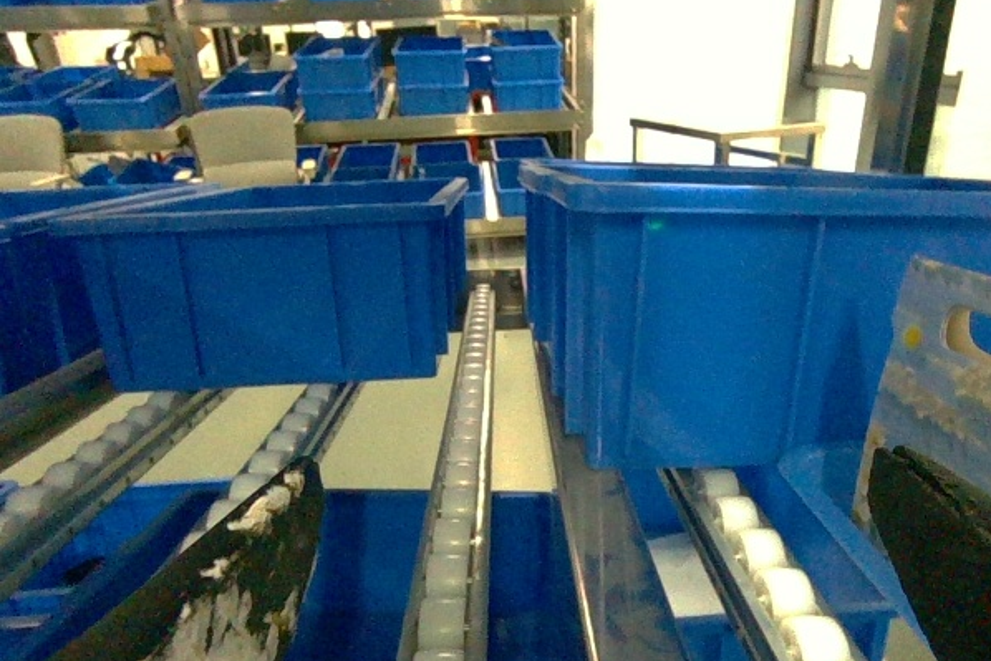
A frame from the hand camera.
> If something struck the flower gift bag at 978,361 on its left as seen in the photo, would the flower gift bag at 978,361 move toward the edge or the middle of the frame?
The edge.
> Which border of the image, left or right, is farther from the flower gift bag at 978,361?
Left.
